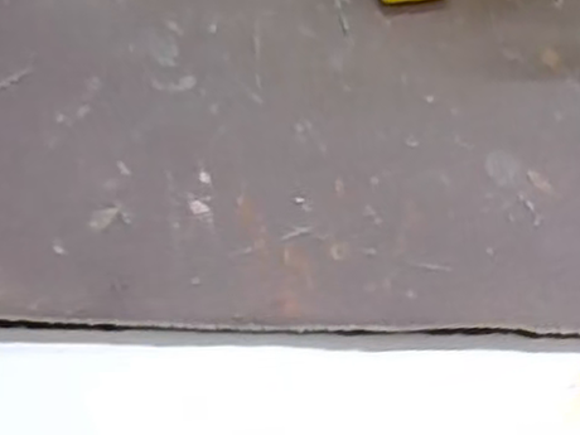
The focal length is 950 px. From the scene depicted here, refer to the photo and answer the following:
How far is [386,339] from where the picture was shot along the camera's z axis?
16.8 cm

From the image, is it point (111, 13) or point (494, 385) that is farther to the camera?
point (111, 13)

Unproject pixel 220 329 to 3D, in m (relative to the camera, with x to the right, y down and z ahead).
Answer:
(-0.012, 0.020, 0.166)

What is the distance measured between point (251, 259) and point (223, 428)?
3.1cm

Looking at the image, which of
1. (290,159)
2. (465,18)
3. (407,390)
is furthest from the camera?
(465,18)

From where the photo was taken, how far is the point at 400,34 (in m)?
0.202

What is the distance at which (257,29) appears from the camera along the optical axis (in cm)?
20.1

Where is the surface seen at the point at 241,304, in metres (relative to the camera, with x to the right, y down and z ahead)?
(-0.009, 0.015, 0.169)

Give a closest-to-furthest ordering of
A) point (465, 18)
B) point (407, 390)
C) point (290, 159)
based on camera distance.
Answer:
point (407, 390) → point (290, 159) → point (465, 18)

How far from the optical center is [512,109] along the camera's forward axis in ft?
0.636

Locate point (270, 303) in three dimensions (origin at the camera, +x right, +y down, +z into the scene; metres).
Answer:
(-0.003, 0.015, 0.169)

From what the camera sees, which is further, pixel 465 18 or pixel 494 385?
pixel 465 18

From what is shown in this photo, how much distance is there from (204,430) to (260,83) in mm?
72

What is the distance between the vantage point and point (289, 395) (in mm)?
163

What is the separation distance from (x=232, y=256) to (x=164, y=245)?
0.013 metres

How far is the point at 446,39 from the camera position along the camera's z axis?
0.664ft

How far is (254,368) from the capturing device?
164mm

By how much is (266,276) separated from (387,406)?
0.031m

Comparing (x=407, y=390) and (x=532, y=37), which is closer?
(x=407, y=390)

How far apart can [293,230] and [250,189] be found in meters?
0.012

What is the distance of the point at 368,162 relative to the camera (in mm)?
186

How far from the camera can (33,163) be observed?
0.182 meters
